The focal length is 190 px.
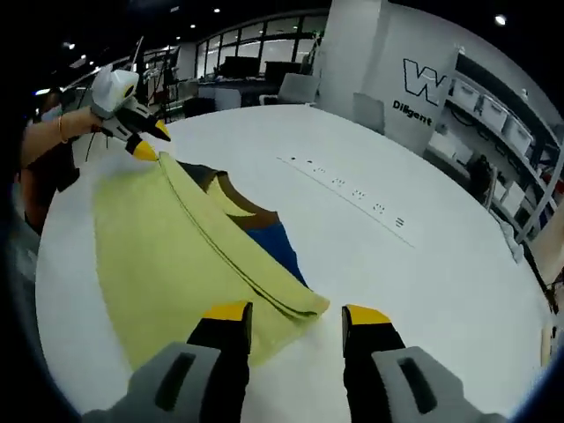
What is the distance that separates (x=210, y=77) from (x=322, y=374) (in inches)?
148.63

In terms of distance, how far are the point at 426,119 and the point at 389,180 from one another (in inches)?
84.27

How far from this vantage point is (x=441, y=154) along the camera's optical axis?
1.214m

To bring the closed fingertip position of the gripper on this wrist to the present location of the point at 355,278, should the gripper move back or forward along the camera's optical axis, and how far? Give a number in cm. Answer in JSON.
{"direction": "forward", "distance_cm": 5.8}

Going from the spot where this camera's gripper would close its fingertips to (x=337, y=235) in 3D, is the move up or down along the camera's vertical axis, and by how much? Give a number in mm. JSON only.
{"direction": "up", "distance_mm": 37}

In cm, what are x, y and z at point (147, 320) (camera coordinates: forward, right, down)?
(11.0, -13.0, 8.9)

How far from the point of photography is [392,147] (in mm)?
599

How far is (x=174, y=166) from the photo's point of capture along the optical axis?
0.882 feet

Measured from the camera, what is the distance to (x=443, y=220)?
12.14 inches

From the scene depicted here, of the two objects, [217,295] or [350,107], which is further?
[350,107]

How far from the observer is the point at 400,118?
177.0cm

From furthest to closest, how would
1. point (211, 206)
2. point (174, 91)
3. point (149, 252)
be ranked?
point (174, 91), point (211, 206), point (149, 252)

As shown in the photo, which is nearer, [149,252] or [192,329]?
[192,329]

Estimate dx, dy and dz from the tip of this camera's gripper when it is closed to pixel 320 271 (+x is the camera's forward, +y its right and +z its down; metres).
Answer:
(0.058, 0.017, -0.003)

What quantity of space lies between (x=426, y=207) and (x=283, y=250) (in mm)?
334

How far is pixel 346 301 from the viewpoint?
16.5 cm

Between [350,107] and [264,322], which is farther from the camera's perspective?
[350,107]

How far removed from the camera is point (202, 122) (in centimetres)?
48.8

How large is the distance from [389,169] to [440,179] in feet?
0.949

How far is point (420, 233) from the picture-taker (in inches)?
10.29

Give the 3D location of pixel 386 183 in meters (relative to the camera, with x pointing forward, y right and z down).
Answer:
(0.358, 0.200, -0.080)

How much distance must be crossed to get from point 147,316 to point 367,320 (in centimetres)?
17.7

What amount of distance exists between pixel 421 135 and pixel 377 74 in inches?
37.22

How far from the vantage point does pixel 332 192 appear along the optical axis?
29.2 cm

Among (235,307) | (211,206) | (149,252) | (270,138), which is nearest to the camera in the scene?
(235,307)

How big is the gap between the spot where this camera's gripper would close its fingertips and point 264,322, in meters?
0.044

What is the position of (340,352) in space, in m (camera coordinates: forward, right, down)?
(0.128, 0.041, 0.113)
